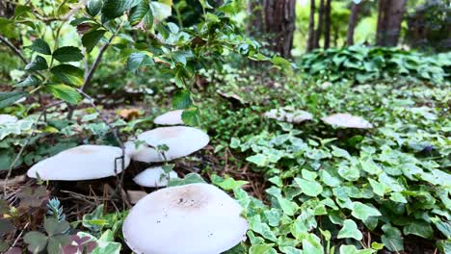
- Tell me which of the serrated green leaf @ [64, 92] and the point at [70, 210] sits nearer to the lens.
- the serrated green leaf @ [64, 92]
- Camera-to-green ivy leaf @ [186, 180] range? No need to be exact.
- approximately 44 cm
- Estimate how far from the lens the mushroom cap @ [80, 164] is. No need to be exact.
- approximately 43 cm
- Depth to the twig @ [120, 145], please. No need to be exact.
- approximately 45 cm
